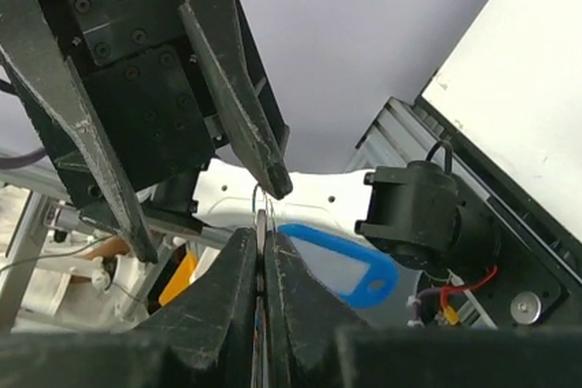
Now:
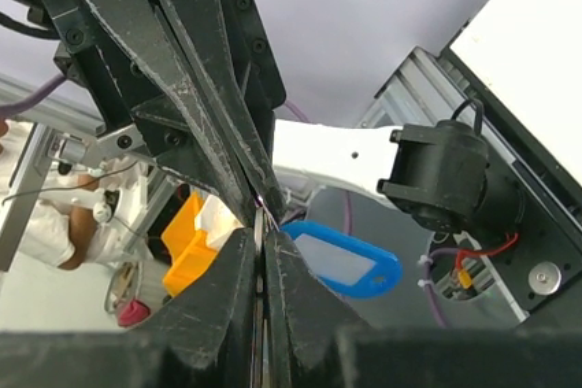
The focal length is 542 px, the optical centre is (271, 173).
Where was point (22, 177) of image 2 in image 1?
[19, 245]
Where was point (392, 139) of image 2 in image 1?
[366, 181]
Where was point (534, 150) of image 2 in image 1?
[507, 185]
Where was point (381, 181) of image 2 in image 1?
[358, 222]
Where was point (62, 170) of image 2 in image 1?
[58, 238]
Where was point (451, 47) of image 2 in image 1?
[423, 95]
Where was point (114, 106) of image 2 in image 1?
moved
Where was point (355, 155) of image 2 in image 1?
[332, 199]
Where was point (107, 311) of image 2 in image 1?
hidden
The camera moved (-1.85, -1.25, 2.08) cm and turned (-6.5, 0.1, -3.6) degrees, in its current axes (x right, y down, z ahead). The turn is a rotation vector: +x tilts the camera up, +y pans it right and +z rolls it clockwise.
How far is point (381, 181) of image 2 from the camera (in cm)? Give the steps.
Match in image 1: (358, 222)
Lens distortion: small
Corrected for the turn = (358, 222) rotated by (6.5, -0.1, 3.6) degrees = (355, 166)
Parallax in x = 355 - 381 = -26 px
Pixels from centre = 355 - 271 = 84 px
Depth = (focal length * move right - pixels from centre * move ahead) / parallax = (542 * (-1.85) - 84 * 2.08) / (-26) = (-1002.7 - 174.72) / (-26) = -1177.42 / (-26) = 45.3 cm
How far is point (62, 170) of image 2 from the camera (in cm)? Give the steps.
Match in image 1: (58, 238)
Lens distortion: small
Corrected for the turn = (58, 238) rotated by (6.5, -0.1, 3.6) degrees = (56, 163)
Parallax in y = 163 - 170 = -7 px, too small to triangulate
Depth ~ 91.3 cm
